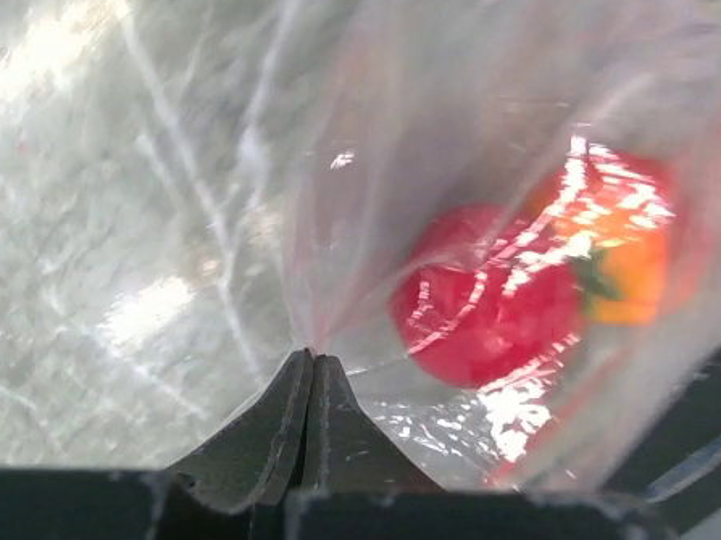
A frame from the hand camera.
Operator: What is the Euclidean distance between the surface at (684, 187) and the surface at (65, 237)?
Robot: Straight-line distance, the surface at (684, 187) to the surface at (65, 237): 30.3 centimetres.
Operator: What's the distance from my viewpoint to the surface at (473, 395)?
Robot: The surface at (473, 395) sits 34.0 centimetres from the camera.
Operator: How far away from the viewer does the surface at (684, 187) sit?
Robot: Seen from the camera, the surface at (684, 187) lies at a depth of 33.2 centimetres.
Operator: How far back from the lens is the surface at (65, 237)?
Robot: In camera coordinates, the surface at (65, 237) has a depth of 26.7 centimetres.
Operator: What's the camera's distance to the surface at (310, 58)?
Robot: The surface at (310, 58) lies at roughly 26.7 centimetres from the camera.
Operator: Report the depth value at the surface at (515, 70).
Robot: The distance from the camera to the surface at (515, 70) is 29.1 centimetres.
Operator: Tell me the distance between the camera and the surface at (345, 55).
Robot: From the lens, the surface at (345, 55) is about 27.0 centimetres away.
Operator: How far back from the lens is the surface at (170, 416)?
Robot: The range from the camera to the surface at (170, 416) is 31.0 centimetres.
